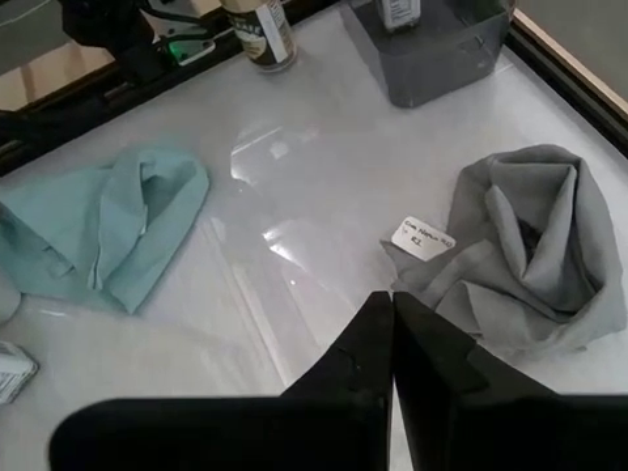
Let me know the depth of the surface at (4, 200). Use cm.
Around 46.2 cm

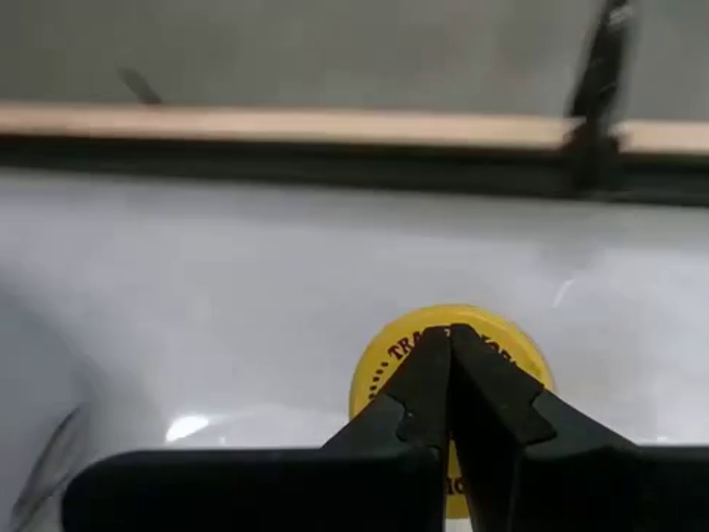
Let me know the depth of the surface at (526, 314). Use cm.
Around 20.8 cm

